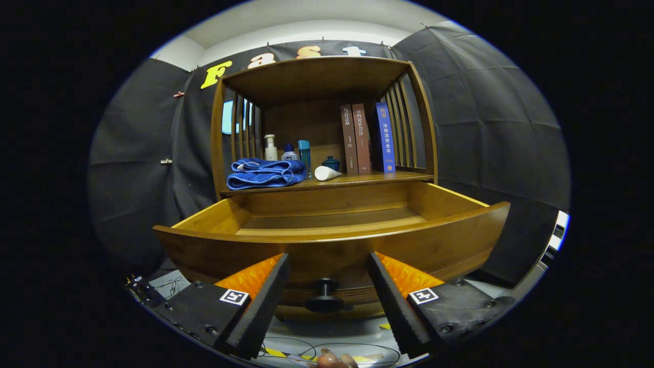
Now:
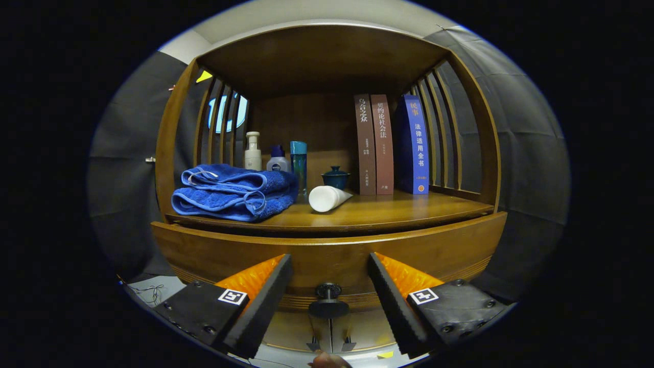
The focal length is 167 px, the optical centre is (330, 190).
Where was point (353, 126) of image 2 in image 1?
[340, 127]
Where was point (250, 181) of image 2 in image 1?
[280, 166]
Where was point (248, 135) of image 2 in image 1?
[266, 136]
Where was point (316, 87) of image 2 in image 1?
[312, 97]
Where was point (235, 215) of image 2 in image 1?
[274, 184]
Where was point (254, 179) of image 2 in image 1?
[283, 164]
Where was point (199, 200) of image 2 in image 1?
[249, 178]
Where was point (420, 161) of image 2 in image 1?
[388, 149]
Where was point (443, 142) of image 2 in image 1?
[404, 135]
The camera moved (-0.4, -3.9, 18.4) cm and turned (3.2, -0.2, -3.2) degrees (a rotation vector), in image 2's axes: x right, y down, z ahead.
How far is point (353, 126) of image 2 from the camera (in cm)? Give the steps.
Same point in image 1: (340, 127)
Lens distortion: too large to triangulate
Depth ≈ 49.8 cm
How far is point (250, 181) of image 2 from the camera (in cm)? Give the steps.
Same point in image 1: (280, 166)
Lens distortion: too large to triangulate
Depth ≈ 21.6 cm
